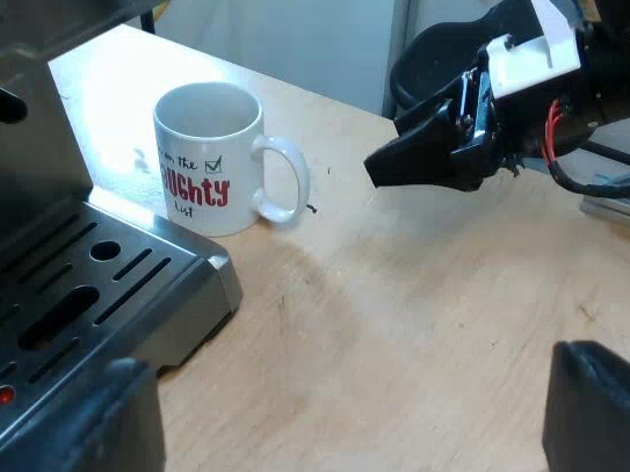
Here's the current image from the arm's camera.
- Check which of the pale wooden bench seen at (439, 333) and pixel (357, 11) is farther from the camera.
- pixel (357, 11)
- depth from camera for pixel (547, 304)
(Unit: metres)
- 0.519 metres
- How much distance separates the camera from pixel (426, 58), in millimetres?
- 1185 millimetres
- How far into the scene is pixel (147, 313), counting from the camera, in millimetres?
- 420 millimetres
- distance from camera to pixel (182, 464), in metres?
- 0.410 metres
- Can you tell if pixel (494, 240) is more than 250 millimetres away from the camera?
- yes
